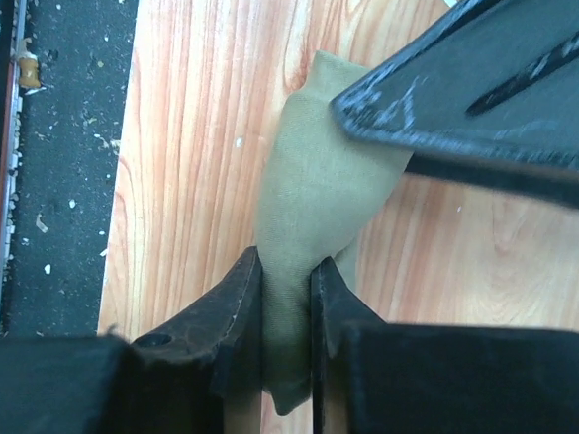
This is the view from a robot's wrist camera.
[request] Give me the depth of the surface at (463,272).
Options: 0.064 m | 0.188 m | 0.131 m | 0.091 m
[reply] 0.188 m
[request] Distance from the surface at (111,155) to the surface at (463,272)?
Options: 0.156 m | 0.310 m
[reply] 0.156 m
[request] Tell me if the surface at (170,190) is farther away than the surface at (264,182).
Options: Yes | No
[reply] Yes
[request] How far from the camera would you say the surface at (144,245) is?
Options: 0.155 m | 0.263 m | 0.091 m
[reply] 0.155 m
